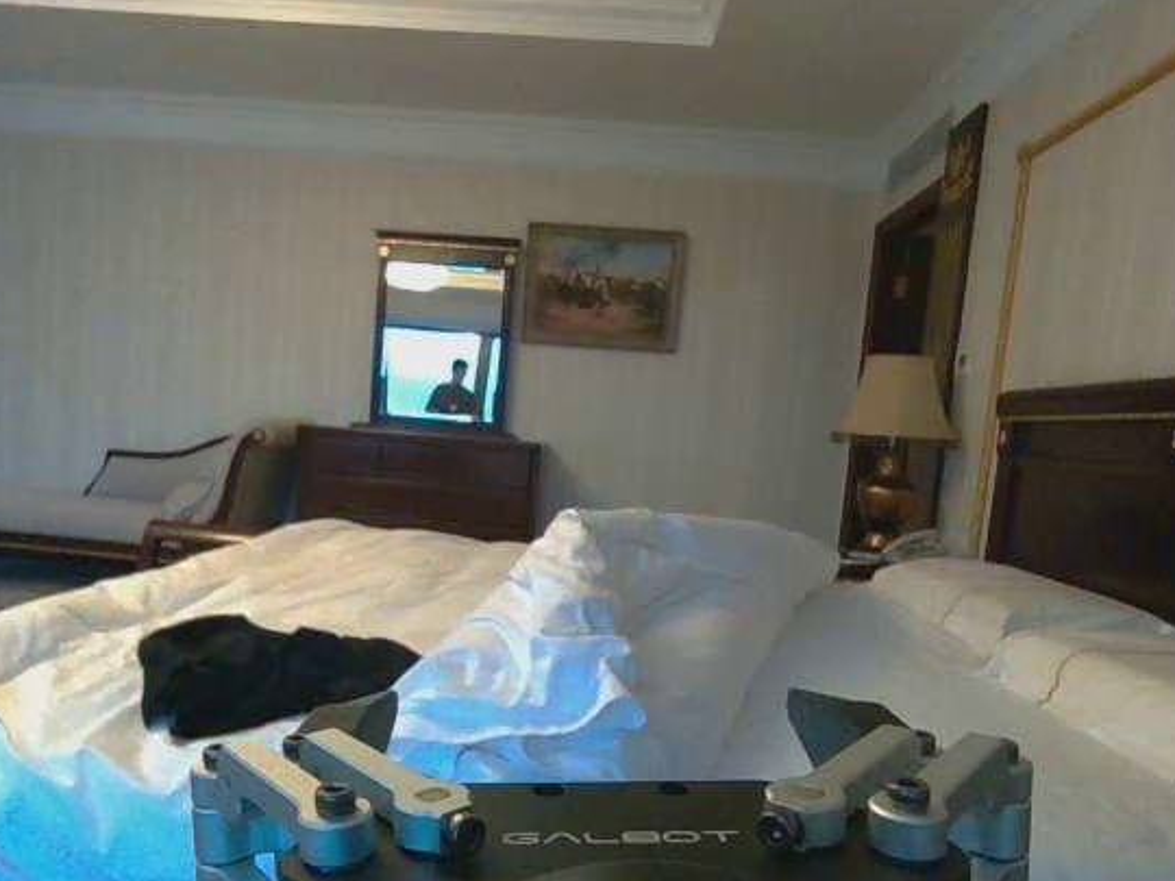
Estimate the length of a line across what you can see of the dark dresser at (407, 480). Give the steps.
True size: about 113.1 cm
Opposite edges: (300, 472), (536, 490)
Size in pixels = sqrt((536 - 300)^2 + (490 - 472)^2) = 237 px
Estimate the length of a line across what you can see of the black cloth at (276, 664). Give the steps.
True size: about 37.4 cm
Opposite edges: (144, 687), (401, 644)
Size in pixels = sqrt((401 - 144)^2 + (687 - 644)^2) = 261 px
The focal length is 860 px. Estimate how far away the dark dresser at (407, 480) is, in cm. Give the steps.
Depth = focal length * true size / size in pixels = 860 * 113.1 / 237 = 410.4 cm
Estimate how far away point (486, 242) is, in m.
4.377
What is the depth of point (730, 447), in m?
4.426
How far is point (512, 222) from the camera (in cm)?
439.1
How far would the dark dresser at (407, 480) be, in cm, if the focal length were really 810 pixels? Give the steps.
Depth = focal length * true size / size in pixels = 810 * 113.1 / 237 = 386.5 cm
